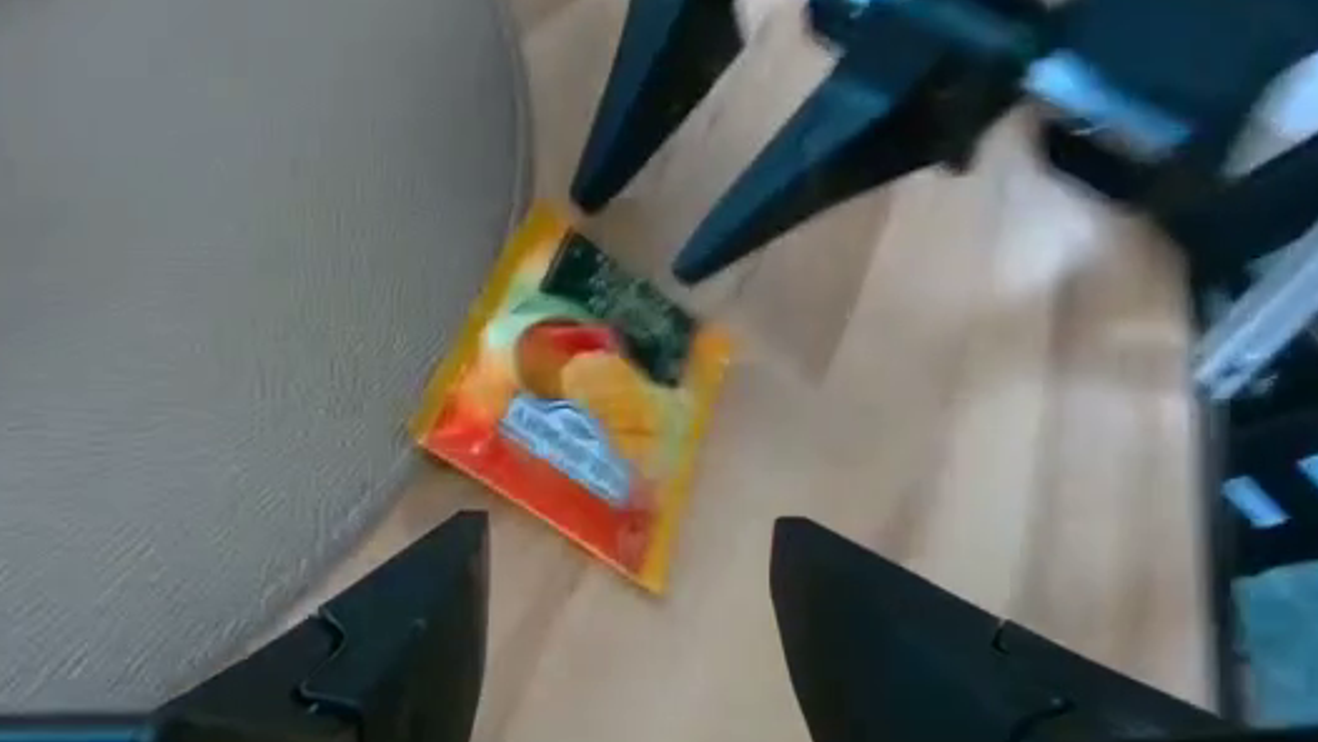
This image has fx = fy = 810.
From the image, the width of the orange tea sachet is estimated at 6.4 centimetres.
The orange tea sachet appears at a camera distance of 18.5 centimetres.
